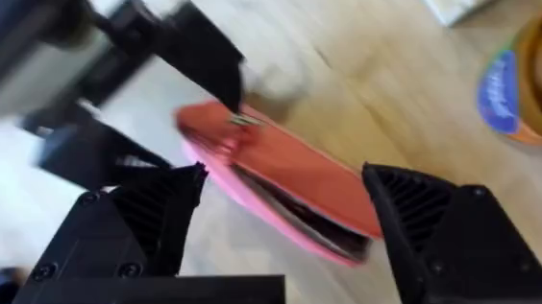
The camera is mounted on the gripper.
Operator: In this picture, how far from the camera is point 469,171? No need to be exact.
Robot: 37 cm
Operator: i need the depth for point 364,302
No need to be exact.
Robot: 38 cm
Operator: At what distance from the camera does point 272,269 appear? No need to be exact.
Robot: 38 cm
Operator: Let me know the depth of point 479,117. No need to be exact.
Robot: 37 cm
